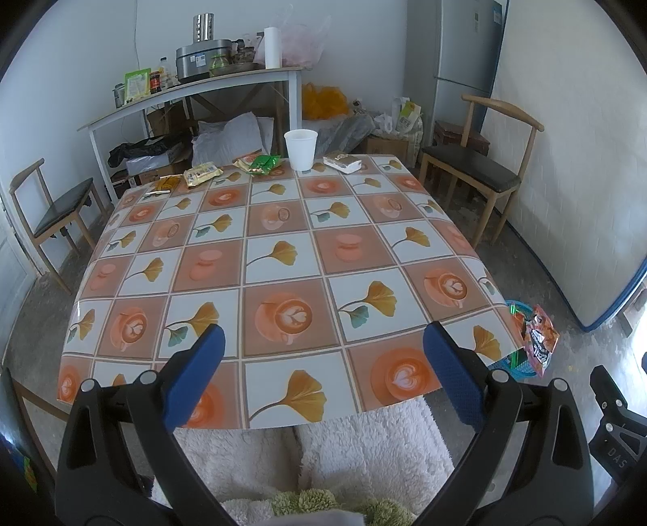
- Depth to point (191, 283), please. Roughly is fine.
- 0.3 meters.
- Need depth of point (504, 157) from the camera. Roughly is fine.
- 1.2 meters.
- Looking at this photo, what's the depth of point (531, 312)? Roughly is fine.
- 0.5 meters.
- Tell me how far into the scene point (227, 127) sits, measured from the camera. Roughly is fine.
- 1.3 meters.
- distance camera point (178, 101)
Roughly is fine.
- 1.5 meters.
